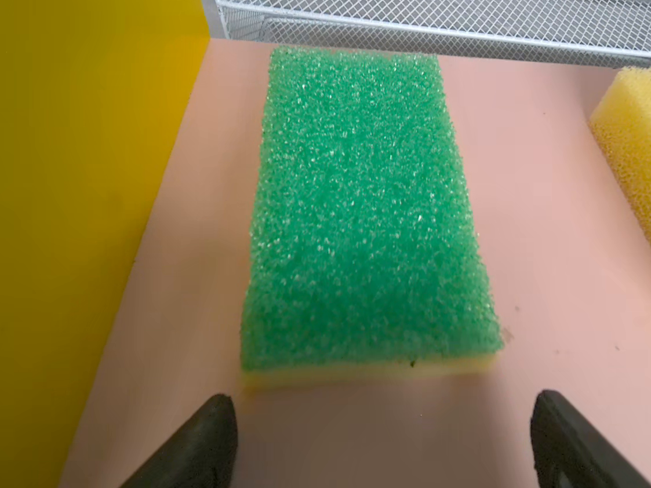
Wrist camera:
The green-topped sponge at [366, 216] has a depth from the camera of 4.5 in.
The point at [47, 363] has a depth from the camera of 4.0 in.
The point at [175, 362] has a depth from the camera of 4.7 in.
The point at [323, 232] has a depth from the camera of 4.4 in.
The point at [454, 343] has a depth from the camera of 3.8 in.
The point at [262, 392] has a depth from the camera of 4.5 in.
